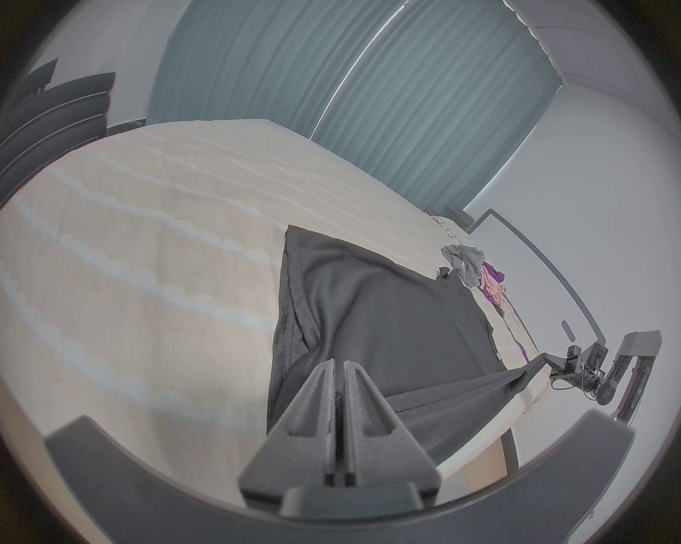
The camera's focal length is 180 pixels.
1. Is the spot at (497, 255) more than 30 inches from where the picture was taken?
Yep
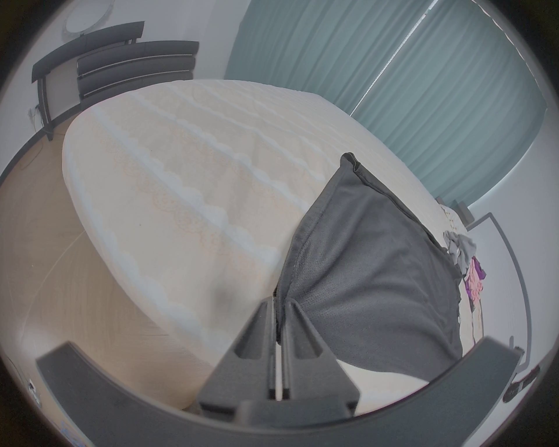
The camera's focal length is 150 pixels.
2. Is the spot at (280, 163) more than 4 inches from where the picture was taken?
Yep
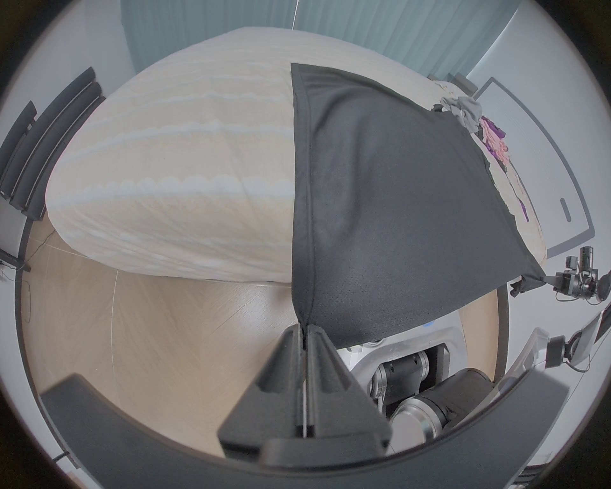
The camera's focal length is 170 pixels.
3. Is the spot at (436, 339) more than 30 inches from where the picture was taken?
Nope
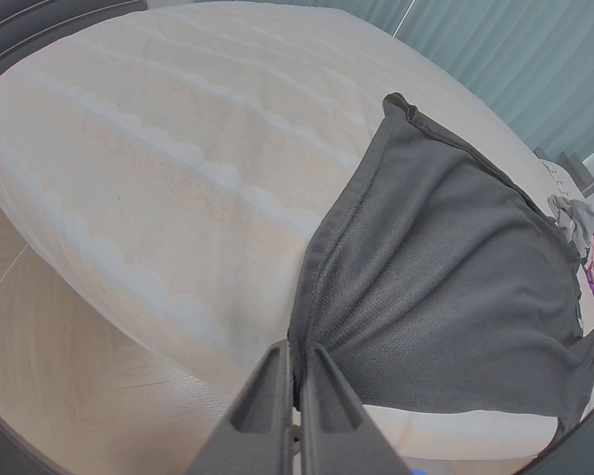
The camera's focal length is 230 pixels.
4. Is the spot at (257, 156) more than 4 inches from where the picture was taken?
Yep
